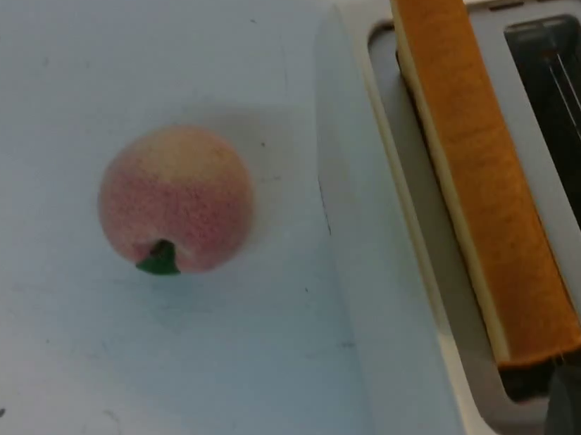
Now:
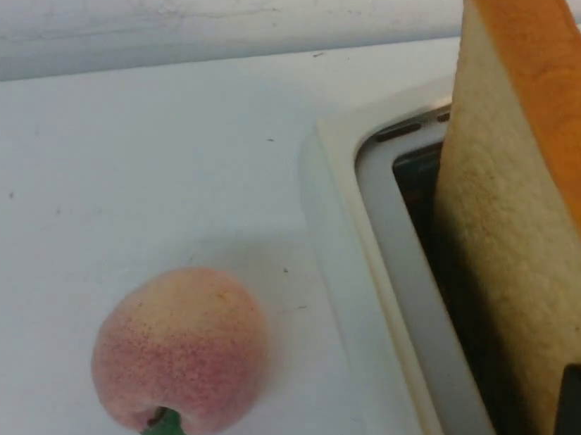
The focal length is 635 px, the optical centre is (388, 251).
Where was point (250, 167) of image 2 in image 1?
[237, 47]
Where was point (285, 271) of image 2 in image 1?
[266, 144]
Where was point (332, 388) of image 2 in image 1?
[303, 244]
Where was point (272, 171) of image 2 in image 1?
[257, 53]
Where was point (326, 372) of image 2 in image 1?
[298, 231]
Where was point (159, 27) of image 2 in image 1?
out of view
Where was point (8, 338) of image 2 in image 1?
[10, 173]
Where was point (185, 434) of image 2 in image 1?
[177, 269]
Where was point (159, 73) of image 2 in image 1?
out of view
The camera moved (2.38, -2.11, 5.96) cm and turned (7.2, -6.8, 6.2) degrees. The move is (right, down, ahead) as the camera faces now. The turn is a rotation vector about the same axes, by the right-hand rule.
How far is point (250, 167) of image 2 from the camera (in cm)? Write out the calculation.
Same point in image 1: (237, 47)
Lens distortion: small
Without the rotation = (237, 47) rotated by (-7.2, 6.8, -6.2) degrees = (302, 148)
Disparity in x = 302 - 250 = 52 px
Pixels from centre = 302 - 388 = -86 px
Depth = (focal length * move right - pixels from centre * move ahead) / disparity = (635 * 2.38 - (-86) * 5.96) / 52 = (1511.3 - (-512.56)) / 52 = 2023.86 / 52 = 38.9 cm
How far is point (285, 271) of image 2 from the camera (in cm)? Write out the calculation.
Same point in image 1: (266, 144)
Lens distortion: small
Without the rotation = (266, 144) rotated by (-7.2, 6.8, -6.2) degrees = (337, 235)
Disparity in x = 337 - 285 = 52 px
Pixels from centre = 337 - 388 = -51 px
Depth = (focal length * move right - pixels from centre * move ahead) / disparity = (635 * 2.38 - (-51) * 5.96) / 52 = (1511.3 - (-303.96)) / 52 = 1815.26 / 52 = 34.9 cm
